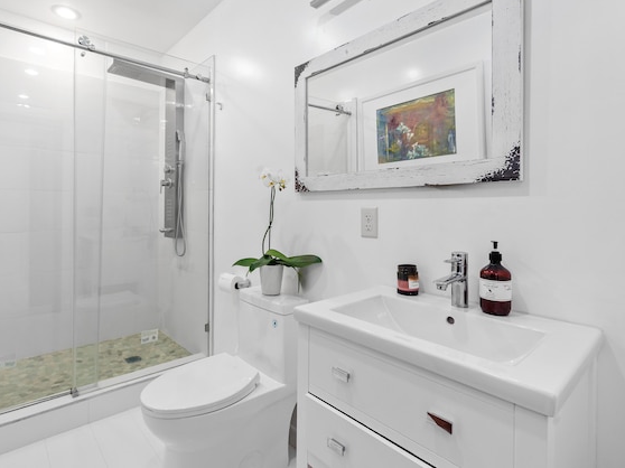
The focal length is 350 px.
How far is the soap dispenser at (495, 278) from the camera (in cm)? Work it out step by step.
Edges: (495, 241), (495, 315)
Physical size ≈ 20.4 cm
Size in the image = 315 - 241 = 74 px
Depth = focal length * physical size / size in the image = 350 * 20.4 / 74 = 96.5 cm
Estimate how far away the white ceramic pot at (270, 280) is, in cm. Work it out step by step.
Edges: (271, 265), (271, 296)
Physical size ≈ 14.1 cm
Size in the image = 296 - 265 = 31 px
Depth = focal length * physical size / size in the image = 350 * 14.1 / 31 = 159.2 cm
